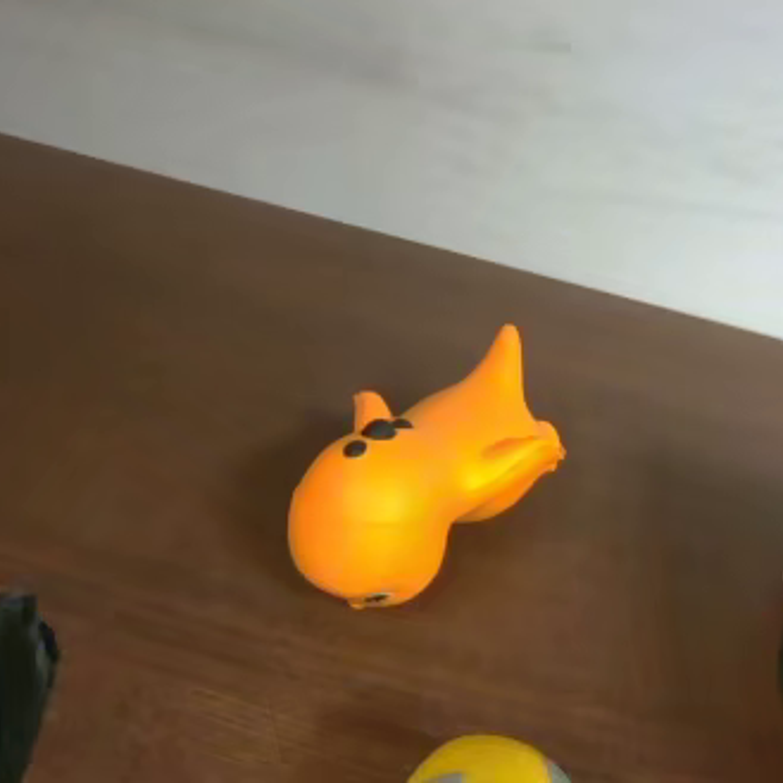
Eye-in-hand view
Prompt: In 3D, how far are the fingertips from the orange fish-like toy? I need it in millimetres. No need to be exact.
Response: 191 mm

